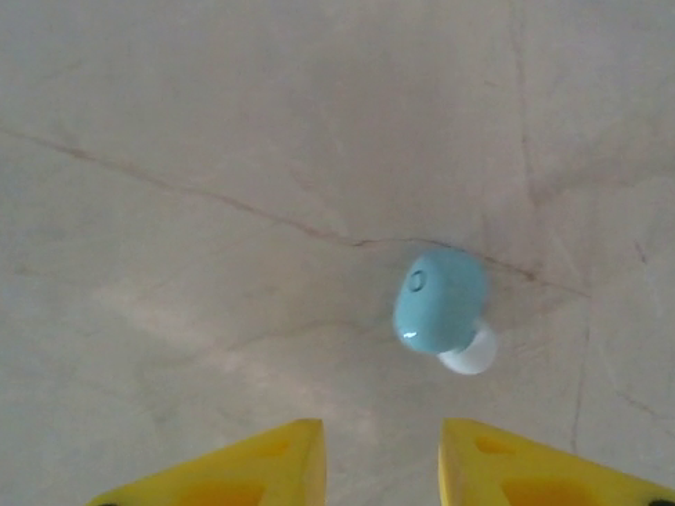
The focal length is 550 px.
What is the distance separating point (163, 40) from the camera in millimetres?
105

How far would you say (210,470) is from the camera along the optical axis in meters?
0.074

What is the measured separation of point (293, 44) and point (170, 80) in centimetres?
2.5

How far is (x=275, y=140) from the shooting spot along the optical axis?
0.108 metres

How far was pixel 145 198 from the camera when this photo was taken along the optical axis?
113 millimetres

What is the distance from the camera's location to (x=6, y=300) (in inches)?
4.81

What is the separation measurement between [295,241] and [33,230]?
0.055 m

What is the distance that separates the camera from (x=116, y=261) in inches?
4.64

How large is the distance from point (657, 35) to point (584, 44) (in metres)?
0.014

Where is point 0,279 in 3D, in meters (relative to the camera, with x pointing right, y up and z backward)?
(-0.072, -0.006, -0.121)

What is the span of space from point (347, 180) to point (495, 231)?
0.032m

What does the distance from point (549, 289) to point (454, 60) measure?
51 mm

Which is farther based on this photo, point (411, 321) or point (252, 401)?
point (252, 401)

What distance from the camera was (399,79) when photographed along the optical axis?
10.3 cm

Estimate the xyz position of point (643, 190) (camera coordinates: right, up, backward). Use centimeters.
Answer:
(6.2, 1.3, -10.6)

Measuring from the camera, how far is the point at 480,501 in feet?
0.208

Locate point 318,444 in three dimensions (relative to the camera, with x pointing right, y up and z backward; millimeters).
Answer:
(-3, -30, -85)

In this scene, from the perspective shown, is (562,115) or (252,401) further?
(252,401)

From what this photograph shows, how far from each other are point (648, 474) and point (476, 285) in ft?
0.219

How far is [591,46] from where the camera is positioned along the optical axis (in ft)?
0.324
